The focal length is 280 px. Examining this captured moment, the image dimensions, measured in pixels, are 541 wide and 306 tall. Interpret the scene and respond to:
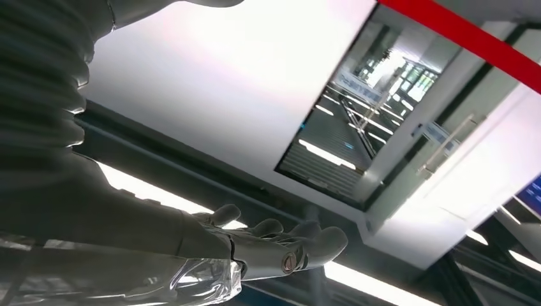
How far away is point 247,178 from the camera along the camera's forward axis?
10.925 ft

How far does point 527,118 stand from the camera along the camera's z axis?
2.44m

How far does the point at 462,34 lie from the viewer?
2.044 feet

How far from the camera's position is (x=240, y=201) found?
3.14 meters

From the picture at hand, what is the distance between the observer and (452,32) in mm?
625
